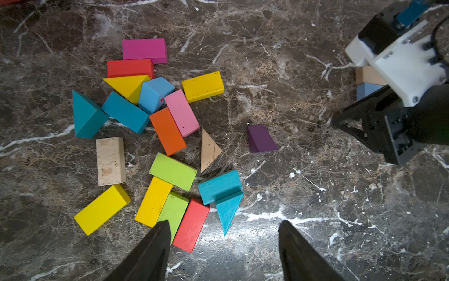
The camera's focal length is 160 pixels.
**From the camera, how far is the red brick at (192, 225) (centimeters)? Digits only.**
21.7

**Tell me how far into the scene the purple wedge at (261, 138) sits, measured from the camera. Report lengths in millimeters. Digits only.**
228

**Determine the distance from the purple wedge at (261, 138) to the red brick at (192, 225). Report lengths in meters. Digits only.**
0.149

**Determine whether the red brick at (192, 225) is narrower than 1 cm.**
No.

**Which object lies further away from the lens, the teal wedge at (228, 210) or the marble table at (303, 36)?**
marble table

